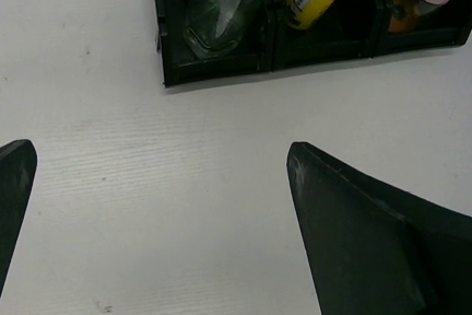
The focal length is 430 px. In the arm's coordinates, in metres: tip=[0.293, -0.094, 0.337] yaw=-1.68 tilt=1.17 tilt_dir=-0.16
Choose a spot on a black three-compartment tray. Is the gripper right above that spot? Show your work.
Black three-compartment tray: at (352, 30)
Going straight down, the gripper lands at: (143, 201)
Gap right in the picture ≈ 0.239 m
Gap up in the picture ≈ 0.194 m
Picture right, in the arm's axes = (cos(yaw), sin(yaw)) = (cos(-1.68), sin(-1.68)) = (-0.109, -0.994)
Picture up, in the arm's axes = (-sin(yaw), cos(yaw)) = (0.994, -0.109)
Move = gap right × picture right + gap up × picture up = 0.239 × (-0.109, -0.994) + 0.194 × (0.994, -0.109) = (0.167, -0.259) m
Goal = tip + move = (0.293, -0.094) + (0.167, -0.259) = (0.460, -0.353) m
Distance to move = √(0.167² + (-0.259)²) = 0.308 m
Lined up (within 0.02 m)? 0.308 ≥ 0.02, so no
